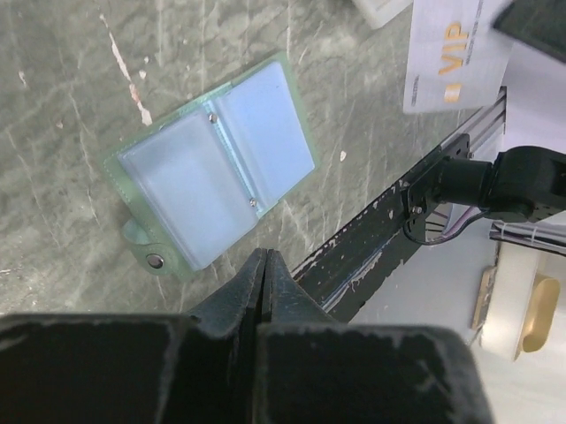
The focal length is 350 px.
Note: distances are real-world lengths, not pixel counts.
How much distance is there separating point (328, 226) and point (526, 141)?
55.1 centimetres

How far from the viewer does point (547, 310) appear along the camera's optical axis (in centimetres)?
83.2

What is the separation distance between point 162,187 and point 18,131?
0.075m

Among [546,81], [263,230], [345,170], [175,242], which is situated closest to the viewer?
[175,242]

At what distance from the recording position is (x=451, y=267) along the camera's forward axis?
625 mm

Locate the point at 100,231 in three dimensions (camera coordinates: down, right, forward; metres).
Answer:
(0.010, -0.106, 0.201)

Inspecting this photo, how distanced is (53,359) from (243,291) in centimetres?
6.6

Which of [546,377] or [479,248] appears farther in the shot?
[546,377]

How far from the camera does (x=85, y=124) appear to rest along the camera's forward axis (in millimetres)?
186

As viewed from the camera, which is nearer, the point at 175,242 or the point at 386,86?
the point at 175,242

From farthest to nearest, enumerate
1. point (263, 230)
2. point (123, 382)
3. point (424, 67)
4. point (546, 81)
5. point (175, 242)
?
point (546, 81), point (263, 230), point (175, 242), point (424, 67), point (123, 382)

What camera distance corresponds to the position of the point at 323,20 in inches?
11.50

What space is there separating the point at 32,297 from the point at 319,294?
251 mm

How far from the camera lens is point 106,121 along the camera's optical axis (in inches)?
7.58

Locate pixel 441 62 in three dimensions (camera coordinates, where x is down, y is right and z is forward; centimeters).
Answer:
(-8.5, 8.9, 19.1)

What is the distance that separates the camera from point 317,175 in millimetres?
325

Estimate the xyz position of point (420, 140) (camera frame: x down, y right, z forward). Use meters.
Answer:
(-0.096, 0.182, 0.453)

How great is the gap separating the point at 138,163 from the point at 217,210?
6.2cm

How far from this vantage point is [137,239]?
0.216 meters

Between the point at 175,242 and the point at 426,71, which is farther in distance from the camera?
the point at 175,242

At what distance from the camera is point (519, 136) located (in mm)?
669

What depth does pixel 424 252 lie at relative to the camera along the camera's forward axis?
52.3 centimetres

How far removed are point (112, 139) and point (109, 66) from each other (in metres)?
0.039
